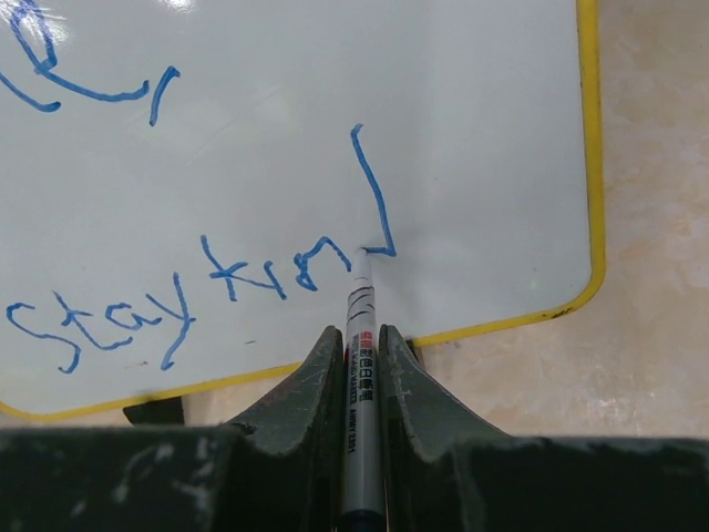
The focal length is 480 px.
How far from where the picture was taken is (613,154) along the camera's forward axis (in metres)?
0.27

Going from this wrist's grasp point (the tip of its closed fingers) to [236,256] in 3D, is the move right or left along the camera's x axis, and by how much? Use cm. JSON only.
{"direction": "left", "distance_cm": 5.6}

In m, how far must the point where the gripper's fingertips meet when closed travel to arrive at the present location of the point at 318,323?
0.09

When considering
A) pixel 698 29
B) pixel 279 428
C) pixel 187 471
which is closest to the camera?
pixel 187 471

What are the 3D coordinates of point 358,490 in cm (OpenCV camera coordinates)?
(0.1, 3.9, 8.2)

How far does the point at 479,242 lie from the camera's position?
0.20 m

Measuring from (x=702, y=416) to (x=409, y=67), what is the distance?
230 millimetres

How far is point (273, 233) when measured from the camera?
206 mm

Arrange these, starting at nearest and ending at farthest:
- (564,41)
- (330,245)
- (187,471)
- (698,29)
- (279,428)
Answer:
(187,471) → (279,428) → (564,41) → (330,245) → (698,29)

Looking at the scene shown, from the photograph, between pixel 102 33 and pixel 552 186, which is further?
pixel 552 186

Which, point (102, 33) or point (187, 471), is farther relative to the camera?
point (102, 33)

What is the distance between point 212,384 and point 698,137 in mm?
313

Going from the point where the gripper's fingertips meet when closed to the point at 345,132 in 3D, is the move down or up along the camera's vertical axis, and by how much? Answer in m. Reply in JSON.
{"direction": "up", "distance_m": 0.070}

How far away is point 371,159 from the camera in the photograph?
181mm

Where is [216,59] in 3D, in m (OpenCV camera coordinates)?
(-0.045, -0.068, 0.160)

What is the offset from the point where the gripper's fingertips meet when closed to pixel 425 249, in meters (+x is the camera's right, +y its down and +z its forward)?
(0.027, -0.028, 0.058)

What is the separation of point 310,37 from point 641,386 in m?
0.23

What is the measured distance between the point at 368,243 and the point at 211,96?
0.273 feet

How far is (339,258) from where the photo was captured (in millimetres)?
213

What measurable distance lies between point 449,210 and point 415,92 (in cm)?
5.0

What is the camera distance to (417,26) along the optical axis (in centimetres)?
14.9

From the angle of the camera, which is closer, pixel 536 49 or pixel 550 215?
pixel 536 49

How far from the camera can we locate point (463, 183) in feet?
0.60

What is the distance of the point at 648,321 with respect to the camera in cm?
25.1

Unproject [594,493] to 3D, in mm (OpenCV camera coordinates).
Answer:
(16, 15, 30)

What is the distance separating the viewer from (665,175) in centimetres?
26.3

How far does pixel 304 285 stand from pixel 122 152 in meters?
0.09
